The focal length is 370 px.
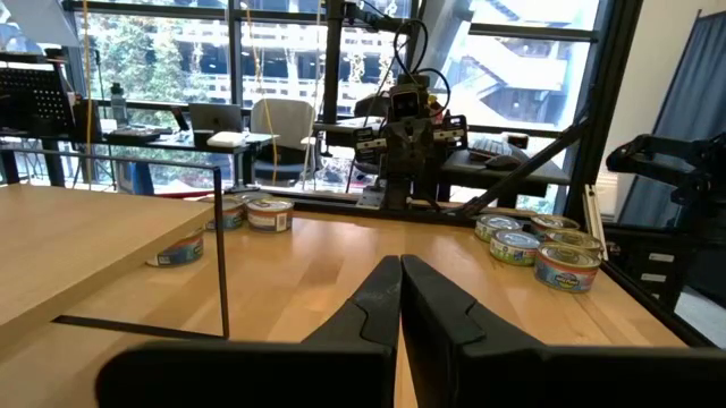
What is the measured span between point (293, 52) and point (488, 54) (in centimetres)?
139.8

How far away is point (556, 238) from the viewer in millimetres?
587

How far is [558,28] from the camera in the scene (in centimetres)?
253.8

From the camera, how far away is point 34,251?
212mm

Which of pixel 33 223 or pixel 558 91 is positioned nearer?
pixel 33 223

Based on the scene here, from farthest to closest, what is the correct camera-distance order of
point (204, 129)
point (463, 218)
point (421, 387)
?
1. point (204, 129)
2. point (463, 218)
3. point (421, 387)

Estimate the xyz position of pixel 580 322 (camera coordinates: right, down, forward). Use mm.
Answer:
(256, 137, 435)

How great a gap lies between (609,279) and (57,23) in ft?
8.82

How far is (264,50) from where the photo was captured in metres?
2.63

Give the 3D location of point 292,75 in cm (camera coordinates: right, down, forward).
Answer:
(-54.1, -97.0, 267.9)

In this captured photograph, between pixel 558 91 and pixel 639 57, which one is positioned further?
pixel 558 91

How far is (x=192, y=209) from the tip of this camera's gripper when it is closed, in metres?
0.25

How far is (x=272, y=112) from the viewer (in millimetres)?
2584

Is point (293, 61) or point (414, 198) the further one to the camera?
point (293, 61)

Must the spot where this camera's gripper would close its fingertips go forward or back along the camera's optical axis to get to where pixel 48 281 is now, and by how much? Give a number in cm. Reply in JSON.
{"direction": "forward", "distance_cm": 7.4}

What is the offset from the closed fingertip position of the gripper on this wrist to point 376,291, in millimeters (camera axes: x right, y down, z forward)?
(-8, -1, -31)

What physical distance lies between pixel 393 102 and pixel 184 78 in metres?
2.61

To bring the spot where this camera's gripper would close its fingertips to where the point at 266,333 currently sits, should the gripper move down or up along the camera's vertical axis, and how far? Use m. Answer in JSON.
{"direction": "down", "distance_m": 0.111}

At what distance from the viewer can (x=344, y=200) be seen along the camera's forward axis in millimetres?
793

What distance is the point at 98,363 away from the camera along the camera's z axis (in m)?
0.32

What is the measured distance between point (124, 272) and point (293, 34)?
272.3 cm

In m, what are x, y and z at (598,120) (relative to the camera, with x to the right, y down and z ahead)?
(0.406, -0.153, 0.636)

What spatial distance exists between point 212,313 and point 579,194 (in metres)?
0.64

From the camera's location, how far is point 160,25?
2573mm

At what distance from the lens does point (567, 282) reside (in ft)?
1.64

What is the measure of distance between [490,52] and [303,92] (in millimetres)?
1380

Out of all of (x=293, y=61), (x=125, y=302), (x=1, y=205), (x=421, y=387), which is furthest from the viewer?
(x=293, y=61)
